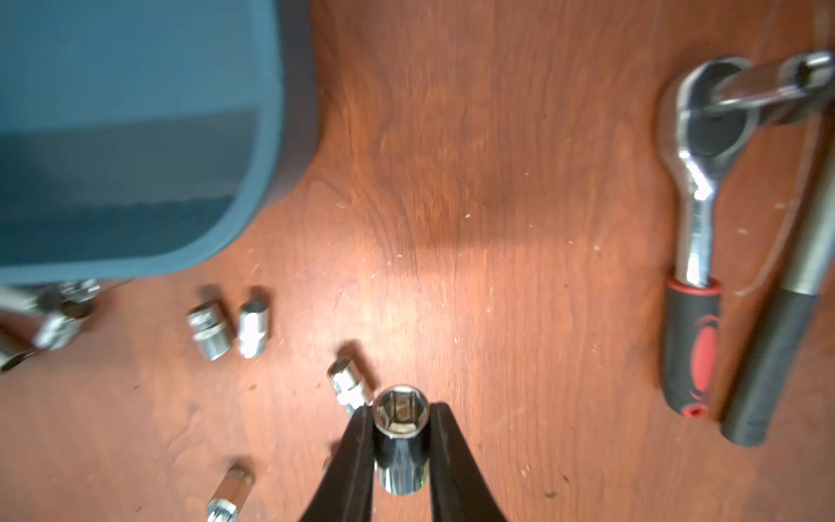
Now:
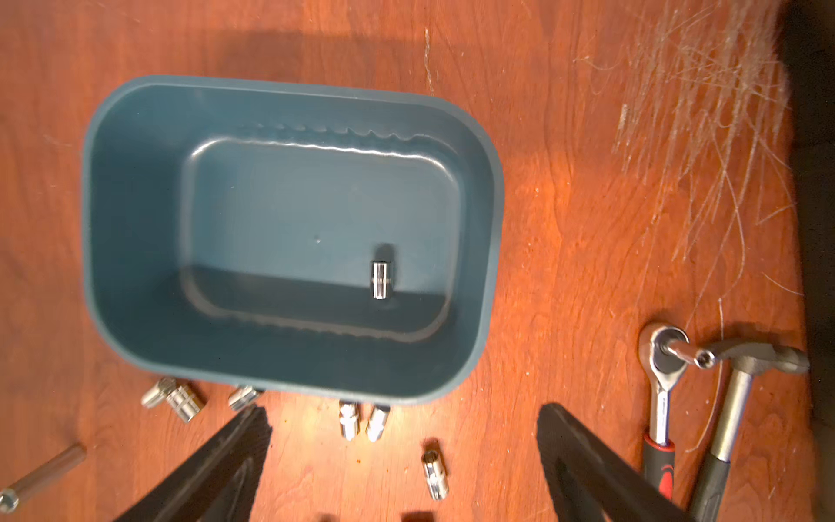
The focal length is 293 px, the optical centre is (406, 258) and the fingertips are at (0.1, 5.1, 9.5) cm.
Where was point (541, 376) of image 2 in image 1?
[491, 215]
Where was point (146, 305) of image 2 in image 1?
out of view
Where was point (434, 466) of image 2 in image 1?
[344, 378]
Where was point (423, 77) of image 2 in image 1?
out of view
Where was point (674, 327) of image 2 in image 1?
[725, 59]
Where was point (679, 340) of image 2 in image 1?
[738, 74]
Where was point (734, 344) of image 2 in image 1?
out of view
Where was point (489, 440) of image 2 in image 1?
[426, 329]
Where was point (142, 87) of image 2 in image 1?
out of view
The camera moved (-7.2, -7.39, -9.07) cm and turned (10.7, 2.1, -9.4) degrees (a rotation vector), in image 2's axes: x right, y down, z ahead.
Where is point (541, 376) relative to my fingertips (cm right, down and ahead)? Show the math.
Match in image 1: (491, 215)
Lens distortion: small, but non-square pixels can throw off triangulation
Estimated depth ≈ 23.4 cm
Right of the camera ≈ 10.8 cm
Down from the camera ≈ 8.8 cm
From the fingertips = (right, down, depth) - fingertips = (10.8, 8.8, 23.4) - (0.1, 5.1, 9.5) = (10.7, 3.7, 13.9) cm
Between the fingers? no
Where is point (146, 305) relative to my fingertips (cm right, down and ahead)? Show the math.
Match in image 1: out of view, so can't triangulate
Estimated depth ≈ 20.2 cm
Right of the camera ≈ -18.0 cm
Down from the camera ≈ 3.0 cm
From the fingertips = (right, down, depth) - fingertips = (-18.0, 3.0, 20.2) - (0.1, 5.1, 9.5) = (-18.1, -2.1, 10.7) cm
Between the fingers? no
